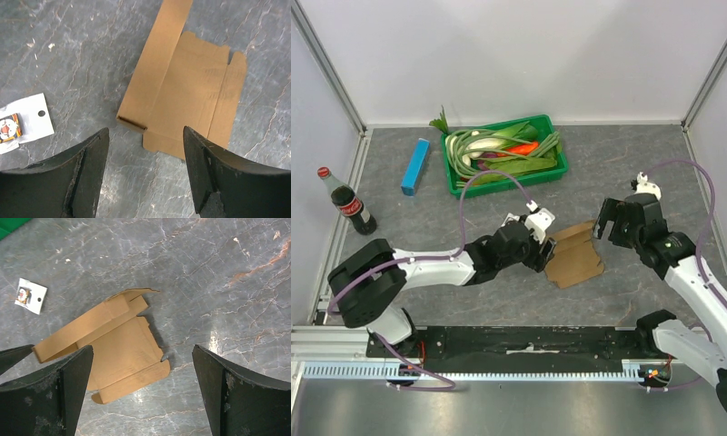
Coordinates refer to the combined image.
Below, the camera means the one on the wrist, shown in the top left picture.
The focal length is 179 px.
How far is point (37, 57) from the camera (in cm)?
22.2
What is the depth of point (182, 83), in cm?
23.4
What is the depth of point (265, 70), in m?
0.251
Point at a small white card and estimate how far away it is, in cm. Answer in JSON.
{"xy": [25, 122], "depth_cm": 20.0}
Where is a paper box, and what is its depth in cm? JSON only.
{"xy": [186, 100], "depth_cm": 23.1}
